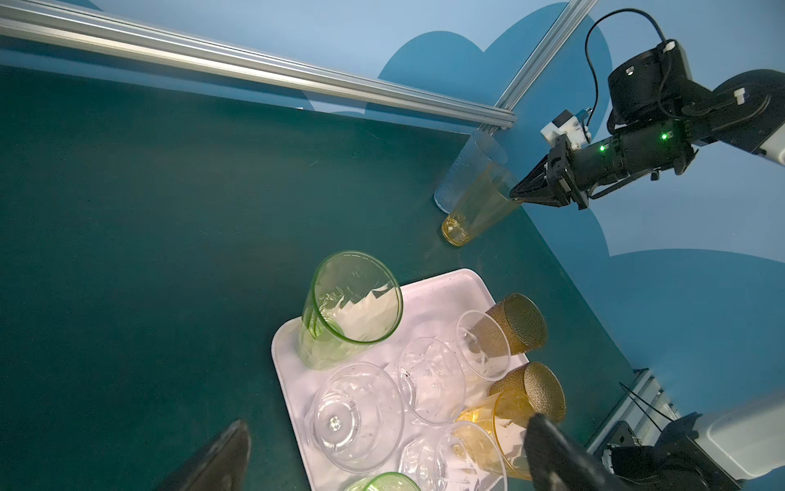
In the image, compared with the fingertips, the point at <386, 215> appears higher.
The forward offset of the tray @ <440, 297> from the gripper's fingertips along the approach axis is 32 cm.
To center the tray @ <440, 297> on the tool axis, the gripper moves 9 cm to the right and 17 cm down.
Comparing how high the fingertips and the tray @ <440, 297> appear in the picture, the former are lower.
